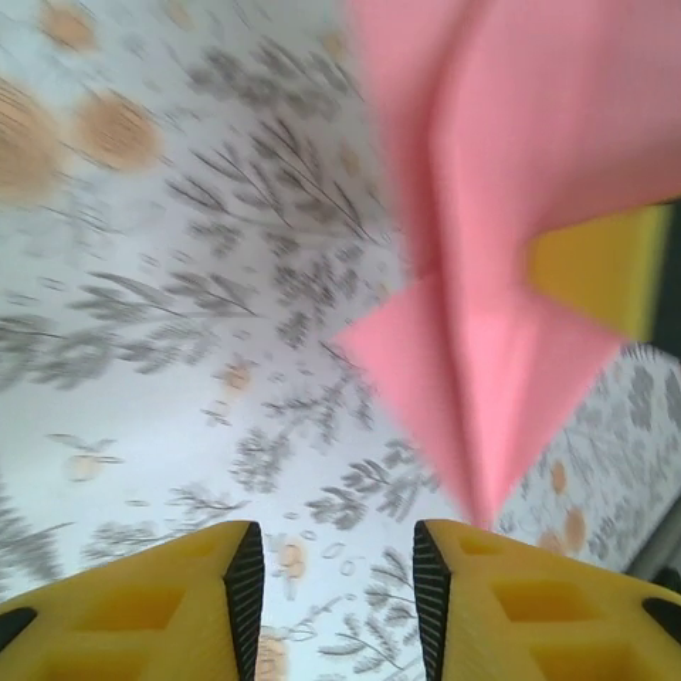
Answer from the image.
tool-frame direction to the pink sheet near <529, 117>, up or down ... up
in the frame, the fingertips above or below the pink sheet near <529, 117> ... below
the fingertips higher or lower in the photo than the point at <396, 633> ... higher
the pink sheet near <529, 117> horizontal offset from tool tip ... 5.6 centimeters to the right
